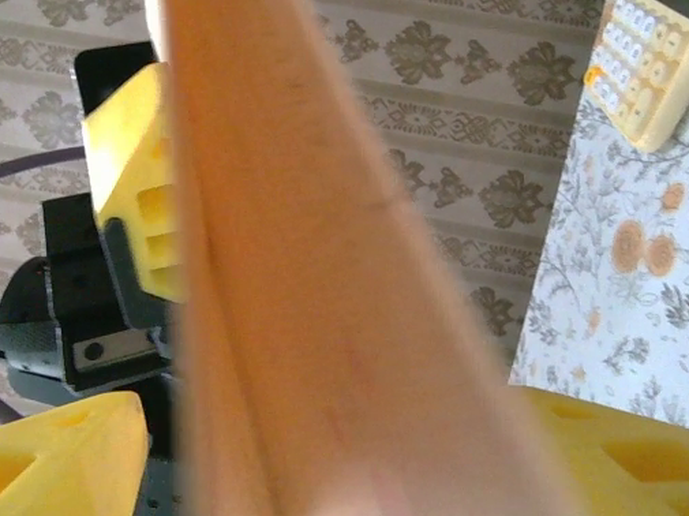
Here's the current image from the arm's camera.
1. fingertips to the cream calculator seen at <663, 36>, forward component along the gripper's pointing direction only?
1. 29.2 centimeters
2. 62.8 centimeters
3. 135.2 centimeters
1.
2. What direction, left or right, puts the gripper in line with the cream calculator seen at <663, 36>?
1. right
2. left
1.
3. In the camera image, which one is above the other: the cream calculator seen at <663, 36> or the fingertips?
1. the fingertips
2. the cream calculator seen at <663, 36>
2.
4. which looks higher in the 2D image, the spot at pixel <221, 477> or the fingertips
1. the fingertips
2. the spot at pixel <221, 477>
1.
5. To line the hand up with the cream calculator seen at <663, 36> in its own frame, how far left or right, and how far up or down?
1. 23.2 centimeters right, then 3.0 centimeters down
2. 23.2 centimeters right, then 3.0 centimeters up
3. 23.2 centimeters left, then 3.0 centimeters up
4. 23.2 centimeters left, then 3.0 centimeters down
2.
